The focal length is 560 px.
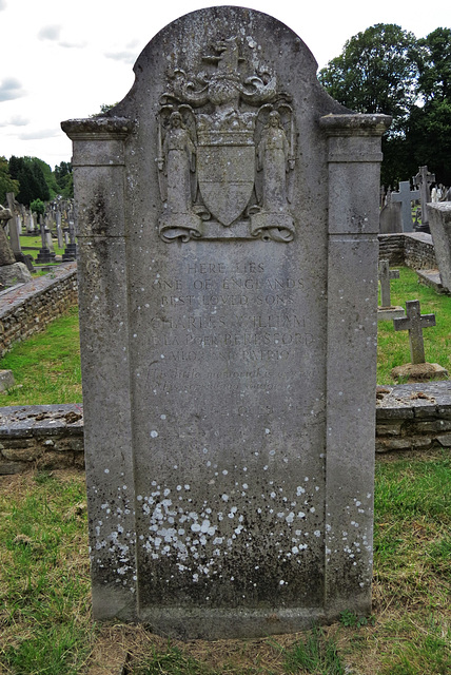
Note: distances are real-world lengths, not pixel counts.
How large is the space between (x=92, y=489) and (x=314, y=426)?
1.28 metres

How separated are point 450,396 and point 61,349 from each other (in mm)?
7241

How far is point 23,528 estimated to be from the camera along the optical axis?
4.01 m

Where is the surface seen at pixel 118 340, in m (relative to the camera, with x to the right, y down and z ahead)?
(-0.57, 0.01, 2.96)

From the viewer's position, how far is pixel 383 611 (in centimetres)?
318

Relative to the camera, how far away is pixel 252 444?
3.10m

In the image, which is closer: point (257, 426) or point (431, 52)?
point (257, 426)

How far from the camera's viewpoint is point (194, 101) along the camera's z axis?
2.77 m

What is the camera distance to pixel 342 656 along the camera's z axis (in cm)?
287

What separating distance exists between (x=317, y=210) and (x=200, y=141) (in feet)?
2.26

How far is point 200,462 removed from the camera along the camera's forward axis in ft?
10.2

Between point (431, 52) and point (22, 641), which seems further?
point (431, 52)

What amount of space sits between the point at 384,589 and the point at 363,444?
970 millimetres

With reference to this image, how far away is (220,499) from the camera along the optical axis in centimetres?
315

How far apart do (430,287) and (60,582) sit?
12.1 m

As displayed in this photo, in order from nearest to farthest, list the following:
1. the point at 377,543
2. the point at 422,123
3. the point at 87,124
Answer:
the point at 87,124, the point at 377,543, the point at 422,123

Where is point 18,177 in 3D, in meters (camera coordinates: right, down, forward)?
(-21.21, -16.35, 57.09)

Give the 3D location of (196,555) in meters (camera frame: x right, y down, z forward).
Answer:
(-0.17, 1.24, 3.18)

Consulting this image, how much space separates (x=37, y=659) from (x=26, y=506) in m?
1.74

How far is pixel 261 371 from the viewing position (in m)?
3.04

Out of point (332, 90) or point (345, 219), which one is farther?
point (332, 90)

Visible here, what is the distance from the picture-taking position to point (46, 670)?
2.70m

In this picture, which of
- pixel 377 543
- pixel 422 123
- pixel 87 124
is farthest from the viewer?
pixel 422 123
